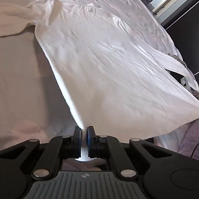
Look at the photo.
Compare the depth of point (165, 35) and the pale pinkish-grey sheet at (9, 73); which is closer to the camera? the pale pinkish-grey sheet at (9, 73)
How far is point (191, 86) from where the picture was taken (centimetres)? 68.7 centimetres
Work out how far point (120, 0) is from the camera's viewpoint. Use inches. 30.5 inches
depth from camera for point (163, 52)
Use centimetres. 78.4 centimetres
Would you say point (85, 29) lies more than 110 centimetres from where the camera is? no
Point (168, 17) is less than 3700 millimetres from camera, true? yes
